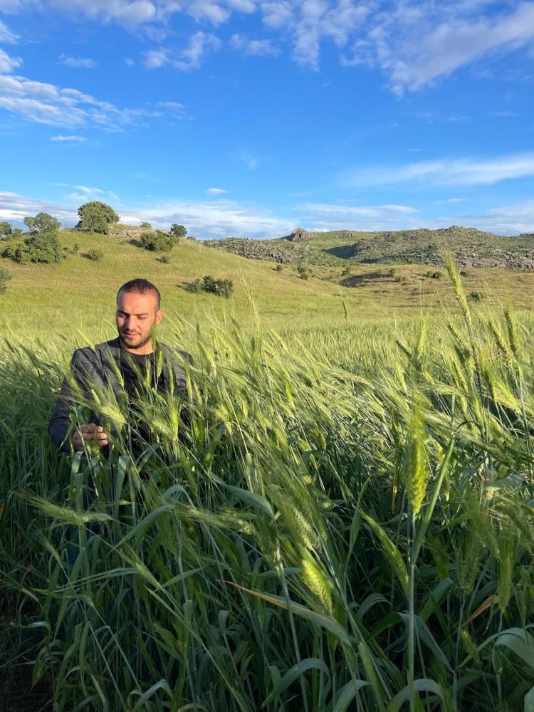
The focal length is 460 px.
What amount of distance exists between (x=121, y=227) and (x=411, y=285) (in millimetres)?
39821

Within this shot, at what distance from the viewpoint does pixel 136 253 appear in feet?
153

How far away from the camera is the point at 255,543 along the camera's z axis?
1339 mm

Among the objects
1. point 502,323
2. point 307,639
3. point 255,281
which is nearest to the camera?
point 307,639

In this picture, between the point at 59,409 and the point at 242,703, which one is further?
the point at 59,409

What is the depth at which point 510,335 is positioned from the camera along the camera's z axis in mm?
1204

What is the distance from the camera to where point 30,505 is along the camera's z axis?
229cm

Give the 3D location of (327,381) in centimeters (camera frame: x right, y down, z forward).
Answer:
(31, 13, 232)

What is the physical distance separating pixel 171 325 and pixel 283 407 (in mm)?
1251

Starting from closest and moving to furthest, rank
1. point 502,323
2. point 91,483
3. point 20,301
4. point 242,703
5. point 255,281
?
point 242,703 < point 502,323 < point 91,483 < point 20,301 < point 255,281

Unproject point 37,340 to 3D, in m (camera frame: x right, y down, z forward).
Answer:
(-2.76, -0.18, 5.54)

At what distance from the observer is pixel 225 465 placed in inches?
78.9

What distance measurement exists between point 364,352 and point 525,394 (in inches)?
105

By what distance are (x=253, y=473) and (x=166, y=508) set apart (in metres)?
0.31

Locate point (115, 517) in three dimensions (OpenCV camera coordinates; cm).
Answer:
(-44, 47, 135)

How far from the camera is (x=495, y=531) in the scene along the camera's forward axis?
3.33ft

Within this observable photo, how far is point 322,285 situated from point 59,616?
48538 millimetres

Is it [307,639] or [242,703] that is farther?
[307,639]

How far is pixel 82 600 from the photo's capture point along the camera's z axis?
1.42m

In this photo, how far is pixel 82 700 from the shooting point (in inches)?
52.1

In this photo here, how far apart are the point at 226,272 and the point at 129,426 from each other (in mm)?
42856

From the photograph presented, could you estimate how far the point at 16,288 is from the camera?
3294 cm

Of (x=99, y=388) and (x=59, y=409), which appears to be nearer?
(x=99, y=388)
